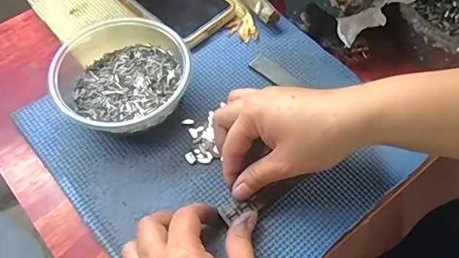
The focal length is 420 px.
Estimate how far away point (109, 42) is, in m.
0.34
